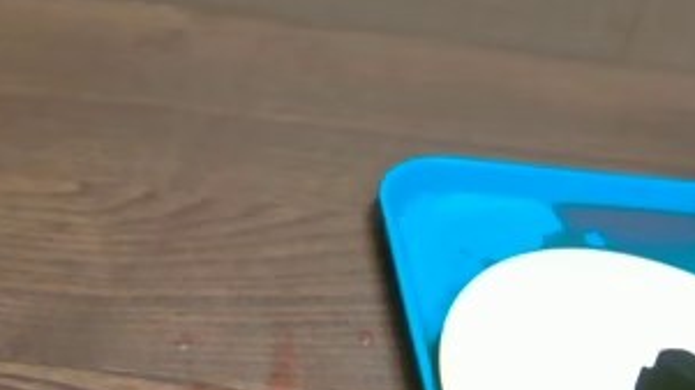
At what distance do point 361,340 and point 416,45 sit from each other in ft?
1.10

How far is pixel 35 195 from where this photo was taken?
1.226 ft

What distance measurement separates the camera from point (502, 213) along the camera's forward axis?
43.1 cm

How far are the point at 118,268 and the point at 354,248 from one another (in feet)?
0.39

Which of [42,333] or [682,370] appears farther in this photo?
[42,333]

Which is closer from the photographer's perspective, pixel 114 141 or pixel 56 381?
pixel 56 381

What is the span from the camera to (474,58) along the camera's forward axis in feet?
2.00

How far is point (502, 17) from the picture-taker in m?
0.63

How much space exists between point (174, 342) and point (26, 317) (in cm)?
6.3

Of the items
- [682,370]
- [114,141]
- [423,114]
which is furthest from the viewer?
[423,114]

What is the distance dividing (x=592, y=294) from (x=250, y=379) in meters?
0.16

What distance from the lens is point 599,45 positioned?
0.65m

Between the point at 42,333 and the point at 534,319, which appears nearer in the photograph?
the point at 42,333

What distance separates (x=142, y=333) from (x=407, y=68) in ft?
1.07

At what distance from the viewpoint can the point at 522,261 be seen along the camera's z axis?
0.36 metres

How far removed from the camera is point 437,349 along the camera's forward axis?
1.109 ft

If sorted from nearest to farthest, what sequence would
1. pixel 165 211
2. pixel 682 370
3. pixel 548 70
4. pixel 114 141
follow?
pixel 682 370 → pixel 165 211 → pixel 114 141 → pixel 548 70

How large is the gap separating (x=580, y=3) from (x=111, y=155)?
412 millimetres

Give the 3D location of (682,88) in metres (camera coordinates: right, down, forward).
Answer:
(0.272, -0.088, 0.632)

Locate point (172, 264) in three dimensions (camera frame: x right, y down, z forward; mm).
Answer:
(-83, 32, 353)

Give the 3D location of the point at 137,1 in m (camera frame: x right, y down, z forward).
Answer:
(-0.171, -0.158, 0.587)

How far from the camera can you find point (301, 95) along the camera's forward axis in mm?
508

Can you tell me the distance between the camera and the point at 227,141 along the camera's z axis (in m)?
0.45
